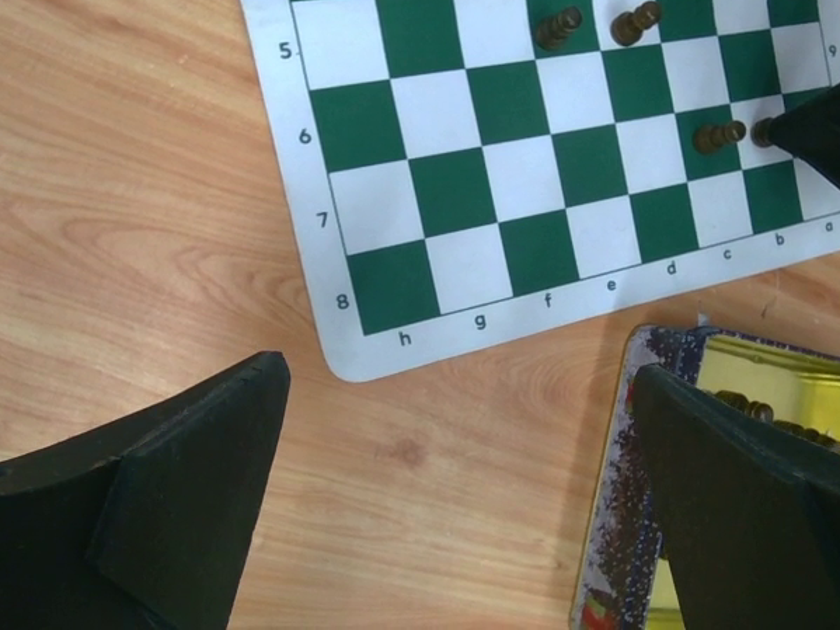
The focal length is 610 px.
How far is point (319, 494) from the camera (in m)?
0.27
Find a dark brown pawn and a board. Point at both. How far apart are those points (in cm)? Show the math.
Dark brown pawn: pixel (558, 27), depth ≈ 27.7 cm
Board: pixel (512, 205), depth ≈ 29.4 cm
Gap across the image ≈ 8.2 cm
Depth gap = 29.4 − 27.7 = 1.7 cm
Straight-line distance = √(gap across the image² + depth gap²) = √(8.2² + 1.7²) = 8.4 cm
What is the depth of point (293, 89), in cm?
26.2
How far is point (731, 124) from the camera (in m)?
0.30
